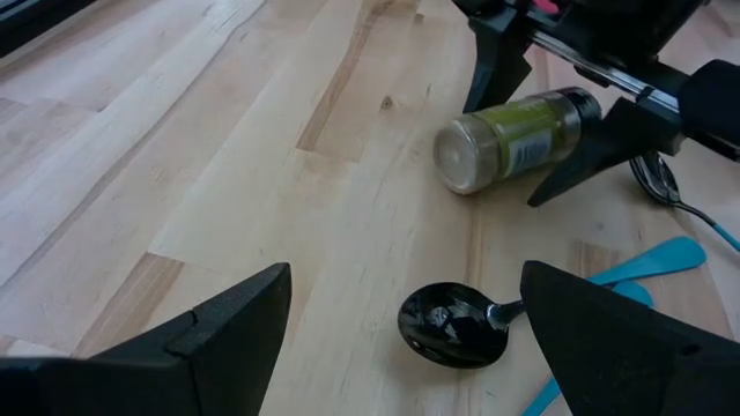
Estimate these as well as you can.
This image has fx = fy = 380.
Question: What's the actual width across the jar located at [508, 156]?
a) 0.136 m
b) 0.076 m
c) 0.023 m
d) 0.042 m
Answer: d

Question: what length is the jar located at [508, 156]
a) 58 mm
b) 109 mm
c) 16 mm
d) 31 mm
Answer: b

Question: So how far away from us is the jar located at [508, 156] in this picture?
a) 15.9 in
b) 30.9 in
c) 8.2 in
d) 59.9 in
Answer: c

